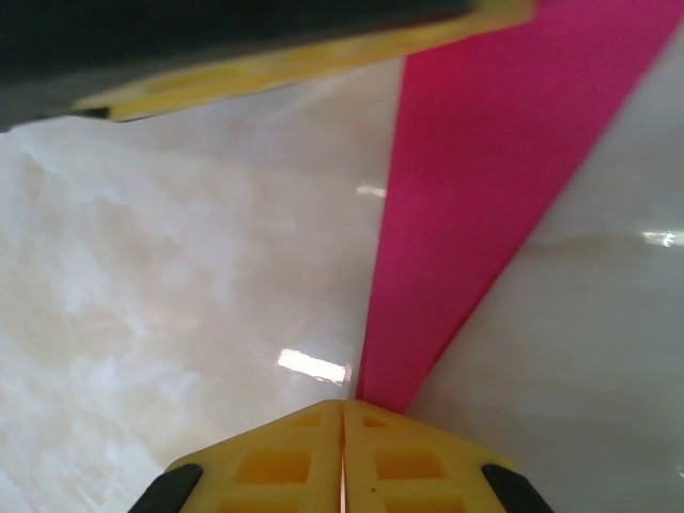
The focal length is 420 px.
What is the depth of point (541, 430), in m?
0.080
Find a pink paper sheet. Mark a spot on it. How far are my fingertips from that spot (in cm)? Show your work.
Where the fingertips would meet: pixel (345, 419), depth ≈ 9.3 cm
Pink paper sheet: pixel (504, 111), depth ≈ 7.5 cm
Ahead = object depth - fingertip depth = 7.5 - 9.3 = -1.8 cm
Right of the fingertips ≈ 2.9 cm
Down from the fingertips ≈ -6.2 cm
Total distance = √(ahead² + right² + down²) = √((-1.8)² + 2.9² + (-6.2)²) = 7.1 cm
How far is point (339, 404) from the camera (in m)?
0.086
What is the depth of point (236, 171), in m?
0.098
